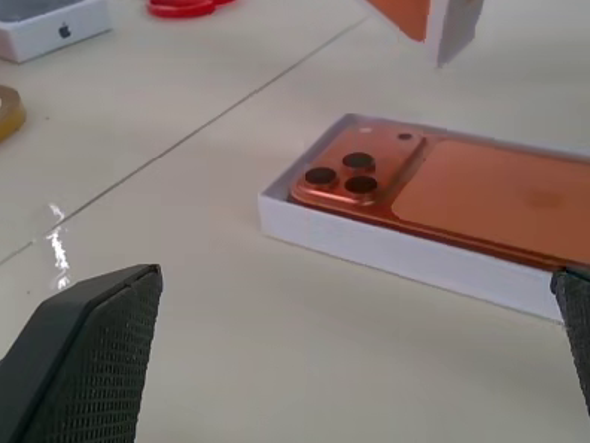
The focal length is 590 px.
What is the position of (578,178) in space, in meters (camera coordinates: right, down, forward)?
(0.118, -0.018, 0.242)

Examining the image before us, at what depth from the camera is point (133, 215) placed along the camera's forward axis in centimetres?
28.2

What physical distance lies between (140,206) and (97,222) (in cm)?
2.2

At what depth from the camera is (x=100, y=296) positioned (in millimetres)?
79

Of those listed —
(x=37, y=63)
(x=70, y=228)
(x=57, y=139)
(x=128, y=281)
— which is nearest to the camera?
(x=128, y=281)

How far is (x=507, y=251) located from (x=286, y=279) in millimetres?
85

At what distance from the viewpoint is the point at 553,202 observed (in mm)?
229

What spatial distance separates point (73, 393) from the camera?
6.7 cm

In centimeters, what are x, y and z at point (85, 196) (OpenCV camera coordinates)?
(-10.6, -1.3, 30.0)

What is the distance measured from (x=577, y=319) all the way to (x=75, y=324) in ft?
0.24

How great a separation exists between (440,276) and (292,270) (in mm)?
59

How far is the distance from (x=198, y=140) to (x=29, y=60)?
225 mm

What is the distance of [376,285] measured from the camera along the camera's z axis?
22.9 cm

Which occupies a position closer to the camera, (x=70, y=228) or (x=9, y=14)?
(x=70, y=228)

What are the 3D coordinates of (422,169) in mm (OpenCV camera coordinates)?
(55, -23, 255)

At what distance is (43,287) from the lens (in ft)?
0.79

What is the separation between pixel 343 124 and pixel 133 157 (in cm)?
11.9

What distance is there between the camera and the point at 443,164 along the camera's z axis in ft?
0.84

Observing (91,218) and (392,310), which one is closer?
(392,310)

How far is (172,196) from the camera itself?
29.3 centimetres

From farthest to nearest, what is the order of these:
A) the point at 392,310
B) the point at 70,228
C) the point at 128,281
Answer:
the point at 70,228
the point at 392,310
the point at 128,281

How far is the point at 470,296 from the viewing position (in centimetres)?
21.9

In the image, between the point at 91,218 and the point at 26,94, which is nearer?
the point at 91,218
